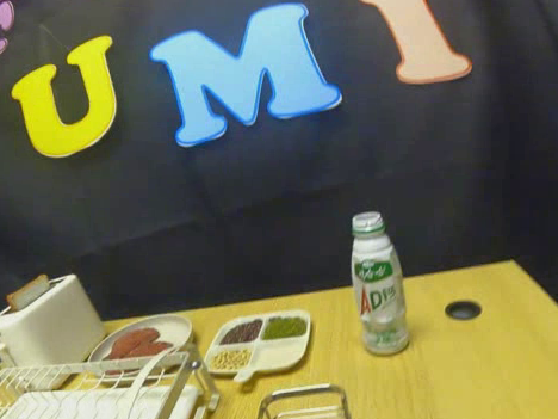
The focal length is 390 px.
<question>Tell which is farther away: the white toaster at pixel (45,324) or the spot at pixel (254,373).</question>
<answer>Farther: the white toaster at pixel (45,324)</answer>
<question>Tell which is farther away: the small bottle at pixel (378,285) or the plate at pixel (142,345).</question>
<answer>Farther: the plate</answer>
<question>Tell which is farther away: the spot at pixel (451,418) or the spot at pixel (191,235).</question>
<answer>Farther: the spot at pixel (191,235)</answer>
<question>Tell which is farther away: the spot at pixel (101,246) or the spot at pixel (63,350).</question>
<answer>Farther: the spot at pixel (101,246)</answer>
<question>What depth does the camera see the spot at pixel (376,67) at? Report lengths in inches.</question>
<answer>The camera is 28.5 inches from the spot at pixel (376,67).</answer>
